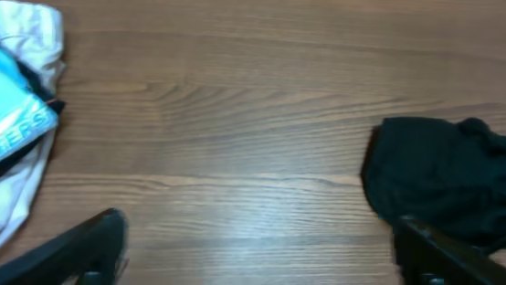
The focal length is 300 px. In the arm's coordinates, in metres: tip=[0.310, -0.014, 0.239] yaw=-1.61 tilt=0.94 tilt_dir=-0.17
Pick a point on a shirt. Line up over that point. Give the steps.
Shirt: at (444, 175)
Going straight down, the gripper lands at: (220, 258)
Error right in the image: about 0.276 m
Error up in the image: about 0.098 m
Image right, in the arm's axes = (cos(yaw), sin(yaw)) = (cos(-1.61), sin(-1.61)) = (-0.039, -0.999)
Image up, in the arm's axes = (-sin(yaw), cos(yaw)) = (0.999, -0.039)
Move = error right * image right + error up * image up = 0.276 * (-0.039, -0.999) + 0.098 * (0.999, -0.039) = (0.087, -0.280) m
New position = tip + move = (0.310, -0.014) + (0.087, -0.280) = (0.397, -0.294) m
Length of the move = sqrt(0.087^2 + (-0.280)^2) = 0.293 m
Lined up already (within 0.02 m)? 0.293 >= 0.02, so no
